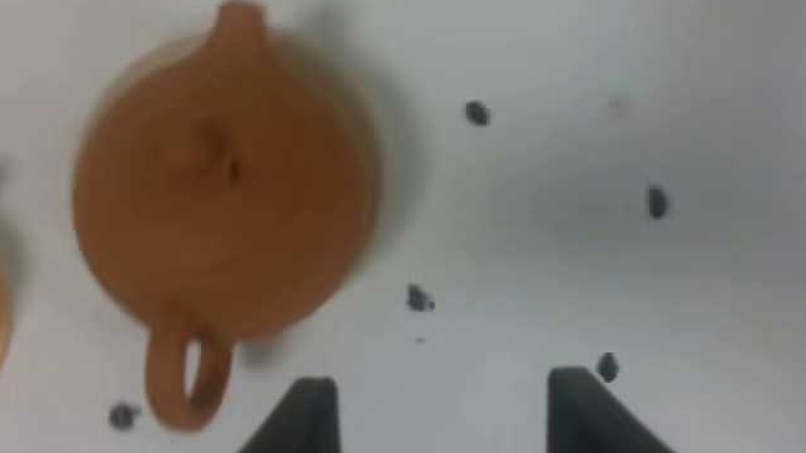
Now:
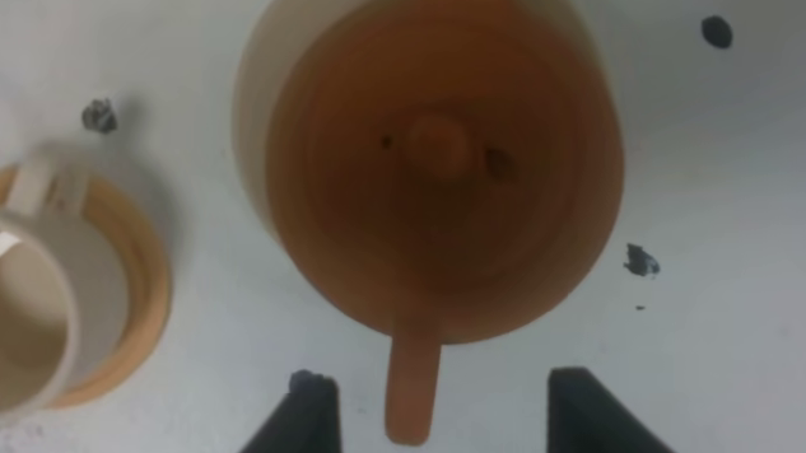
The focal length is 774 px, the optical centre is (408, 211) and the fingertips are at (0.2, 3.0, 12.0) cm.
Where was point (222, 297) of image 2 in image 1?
[54, 334]
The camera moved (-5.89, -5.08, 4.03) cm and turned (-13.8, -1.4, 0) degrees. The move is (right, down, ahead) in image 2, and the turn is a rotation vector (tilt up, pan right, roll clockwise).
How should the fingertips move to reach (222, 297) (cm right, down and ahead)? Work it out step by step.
In image 1: (54, 334)
Lens distortion: small
With the camera's turn undone = (54, 334) rotated by (13.8, 1.4, 0) degrees = (80, 146)
Shift in y = 146 - 297 = -151 px
Pixels from centre = 146 - 211 = -65 px
Depth = (focal length × move down - pixels from centre × move ahead) / shift = (774 × (-5.08) - (-65) × 4.03) / (-151) = (-3931.92 - (-261.95)) / (-151) = -3669.97 / (-151) = 24.3 cm
Right of the camera = (x - centre x) × depth / focal length = (222 - 408) × 24.3 / 774 = -5.8 cm
Down from the camera = (y - centre y) × depth / focal length = (297 - 211) × 24.3 / 774 = 2.7 cm
Offset = (right, down, depth) - fingertips = (-5.8, 2.7, 24.3) - (0.2, 3.0, 12.0) = (-6.0, -0.3, 12.3) cm
Between the fingers? no
